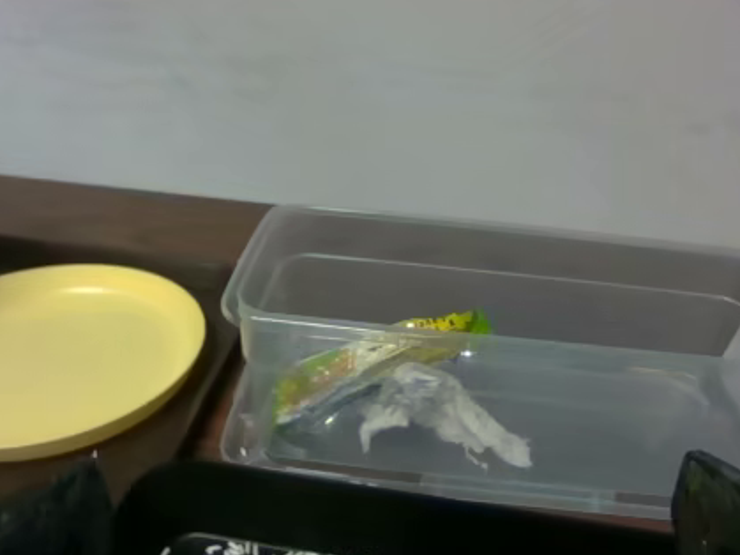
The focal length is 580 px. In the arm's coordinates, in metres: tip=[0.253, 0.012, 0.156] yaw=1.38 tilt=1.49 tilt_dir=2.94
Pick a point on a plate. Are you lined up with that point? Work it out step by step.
Plate: pixel (37, 361)
Going straight down, the gripper lands: below the picture
Gap right in the picture ≈ -0.207 m
Gap up in the picture ≈ 0.226 m
Picture right, in the arm's axes = (cos(yaw), sin(yaw)) = (cos(1.38), sin(1.38)) = (0.190, 0.982)
Picture up, in the arm's axes = (-sin(yaw), cos(yaw)) = (-0.982, 0.190)
Move = gap right × picture right + gap up × picture up = -0.207 × (0.190, 0.982) + 0.226 × (-0.982, 0.190) = (-0.261, -0.160) m
Target = tip + move = (0.253, 0.012) + (-0.261, -0.160) = (-0.008, -0.148) m
Length of the move = √((-0.261)² + (-0.160)²) = 0.306 m
Lined up (within 0.02 m)? 0.306 ≥ 0.02, so no
